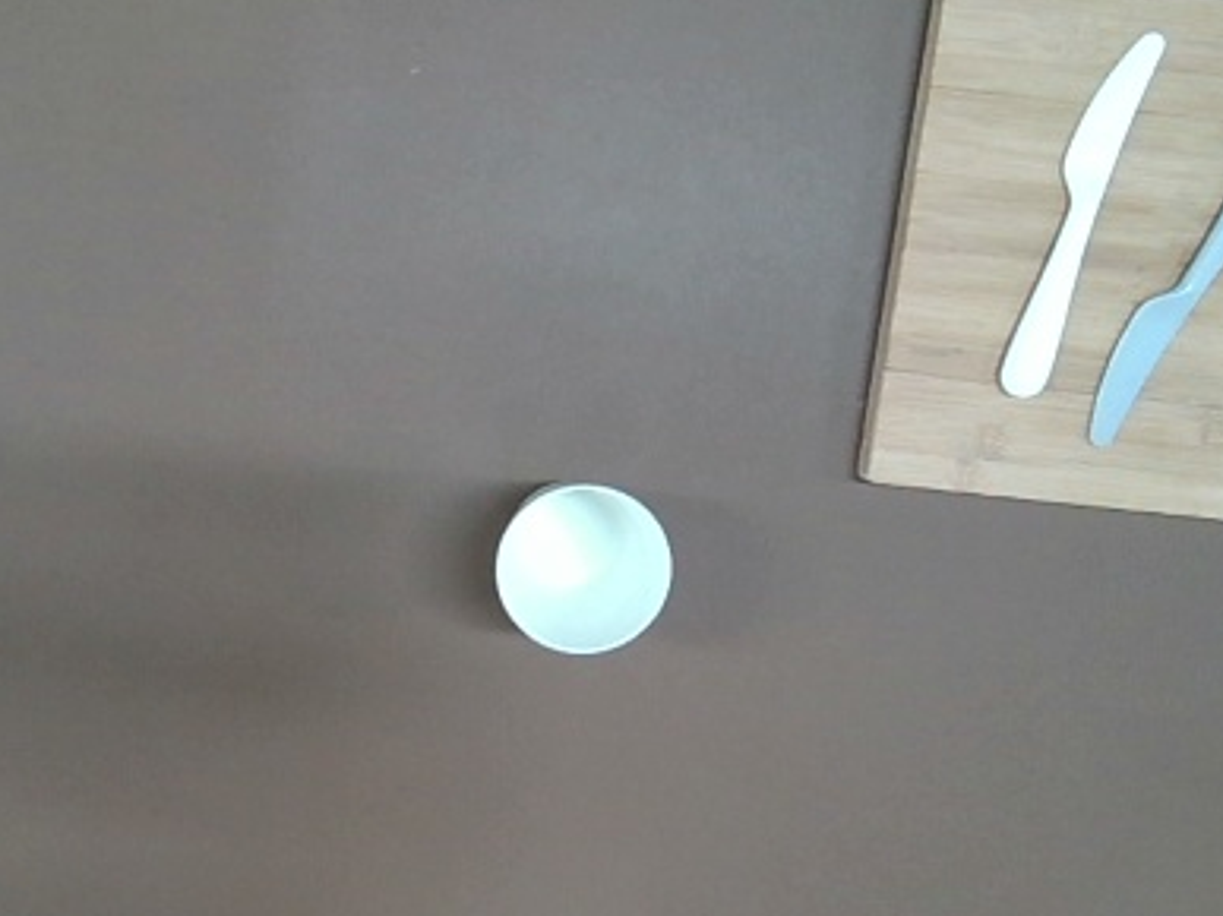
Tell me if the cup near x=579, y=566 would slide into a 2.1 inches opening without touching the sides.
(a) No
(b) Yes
a
